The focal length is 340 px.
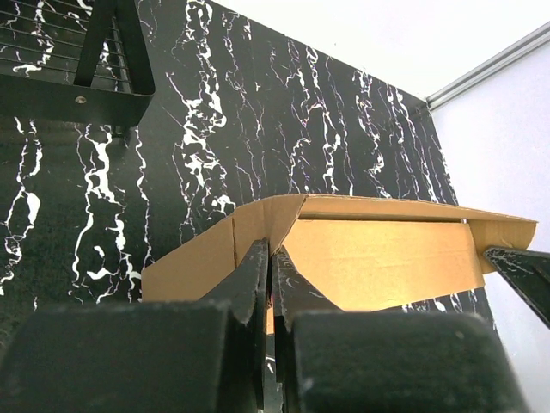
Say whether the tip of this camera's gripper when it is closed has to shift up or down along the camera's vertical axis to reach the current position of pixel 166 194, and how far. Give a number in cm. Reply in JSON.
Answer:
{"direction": "up", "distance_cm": 3.5}

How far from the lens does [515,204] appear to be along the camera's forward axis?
0.703 meters

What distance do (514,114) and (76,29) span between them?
2.672 feet

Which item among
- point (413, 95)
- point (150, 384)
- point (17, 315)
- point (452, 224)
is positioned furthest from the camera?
point (413, 95)

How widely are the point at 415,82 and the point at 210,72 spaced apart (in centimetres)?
54.7

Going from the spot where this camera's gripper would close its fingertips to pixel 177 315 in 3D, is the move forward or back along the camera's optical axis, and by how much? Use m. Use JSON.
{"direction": "back", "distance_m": 0.116}

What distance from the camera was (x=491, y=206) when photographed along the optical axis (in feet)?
2.429

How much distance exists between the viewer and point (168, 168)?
1.188ft

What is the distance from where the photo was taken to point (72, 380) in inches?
1.15

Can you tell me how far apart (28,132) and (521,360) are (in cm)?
88.8

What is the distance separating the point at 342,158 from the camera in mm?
545

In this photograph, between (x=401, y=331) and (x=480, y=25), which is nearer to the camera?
(x=401, y=331)

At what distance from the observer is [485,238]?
307 mm

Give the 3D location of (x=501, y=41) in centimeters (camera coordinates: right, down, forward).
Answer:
(47.5, -35.4, 69.9)

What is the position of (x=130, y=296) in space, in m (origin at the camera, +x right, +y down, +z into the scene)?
(-0.131, 0.078, 0.300)

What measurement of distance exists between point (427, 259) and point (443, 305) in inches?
14.57

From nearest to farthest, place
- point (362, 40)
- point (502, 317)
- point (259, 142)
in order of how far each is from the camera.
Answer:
point (259, 142) → point (362, 40) → point (502, 317)

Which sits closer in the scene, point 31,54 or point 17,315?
point 17,315

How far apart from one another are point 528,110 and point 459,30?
228 millimetres

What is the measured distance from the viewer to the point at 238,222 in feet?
0.549

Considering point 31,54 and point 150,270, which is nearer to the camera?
point 150,270

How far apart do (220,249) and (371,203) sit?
94 millimetres

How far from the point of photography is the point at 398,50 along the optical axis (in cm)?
67.9

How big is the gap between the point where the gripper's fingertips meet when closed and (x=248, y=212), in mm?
24

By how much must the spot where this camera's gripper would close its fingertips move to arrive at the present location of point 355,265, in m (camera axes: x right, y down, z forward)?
(0.054, 0.018, 0.073)

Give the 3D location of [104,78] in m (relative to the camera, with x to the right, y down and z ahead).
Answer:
(-0.183, -0.139, 0.353)

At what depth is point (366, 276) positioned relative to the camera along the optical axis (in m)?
0.225
